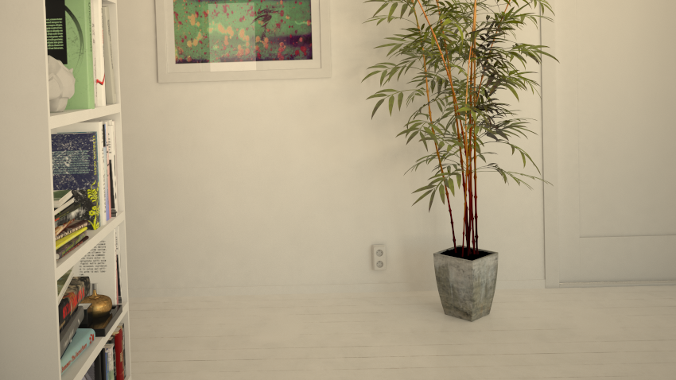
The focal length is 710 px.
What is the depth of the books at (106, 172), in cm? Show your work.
Opposite edges: (103, 124), (108, 219)
Real size ≈ 29.6 cm
Size in pixels = √((108 - 103)² + (219 - 124)²) = 95 px
Depth = focal length · real size / size in pixels = 710 · 29.6 / 95 = 221.2 cm
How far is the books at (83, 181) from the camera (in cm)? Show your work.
Opposite edges: (83, 122), (89, 229)
Real size ≈ 32.5 cm
Size in pixels = √((89 - 83)² + (229 - 122)²) = 107 px
Depth = focal length · real size / size in pixels = 710 · 32.5 / 107 = 215.7 cm
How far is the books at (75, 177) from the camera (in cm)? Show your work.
Opposite edges: (85, 131), (89, 229)
Real size ≈ 29.0 cm
Size in pixels = √((89 - 85)² + (229 - 131)²) = 98 px
Depth = focal length · real size / size in pixels = 710 · 29.0 / 98 = 210.1 cm
